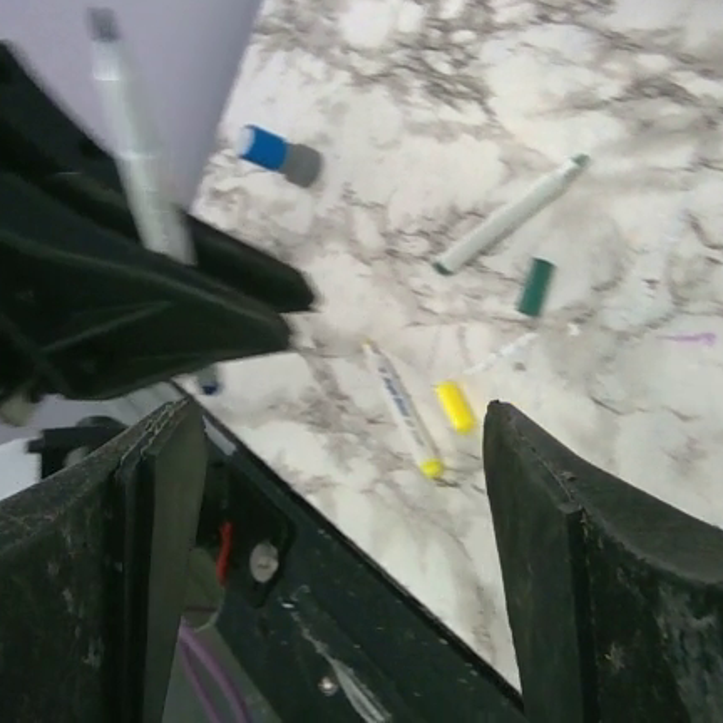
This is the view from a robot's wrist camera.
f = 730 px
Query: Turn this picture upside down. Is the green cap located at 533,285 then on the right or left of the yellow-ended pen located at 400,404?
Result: Left.
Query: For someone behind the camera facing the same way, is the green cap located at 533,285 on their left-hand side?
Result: No.
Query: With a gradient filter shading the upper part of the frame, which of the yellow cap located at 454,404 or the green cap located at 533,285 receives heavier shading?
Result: The green cap.
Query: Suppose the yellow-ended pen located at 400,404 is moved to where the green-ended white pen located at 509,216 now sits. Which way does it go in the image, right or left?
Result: Right.
